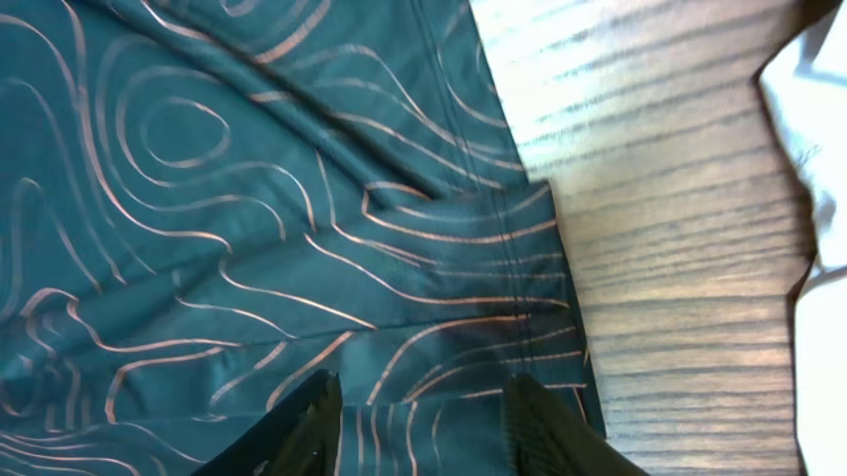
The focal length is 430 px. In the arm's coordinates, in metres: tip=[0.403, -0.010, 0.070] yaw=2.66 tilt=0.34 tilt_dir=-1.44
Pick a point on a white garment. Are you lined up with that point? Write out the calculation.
White garment: pixel (803, 78)
Where the gripper would land: (459, 294)
Offset right in the image: about 0.100 m
Offset up in the image: about 0.076 m
Image right, in the arm's axes = (cos(yaw), sin(yaw)) = (cos(2.66), sin(2.66)) = (-0.886, 0.463)
Image up, in the arm's axes = (-sin(yaw), cos(yaw)) = (-0.463, -0.886)
Move = offset right * image right + offset up * image up = 0.100 * (-0.886, 0.463) + 0.076 * (-0.463, -0.886) = (-0.124, -0.021) m
New position = tip + move = (0.403, -0.010) + (-0.124, -0.021) = (0.279, -0.031) m
Length of the move = sqrt((-0.124)^2 + (-0.021)^2) = 0.126 m
Lined up (within 0.02 m)? 0.126 >= 0.02, so no
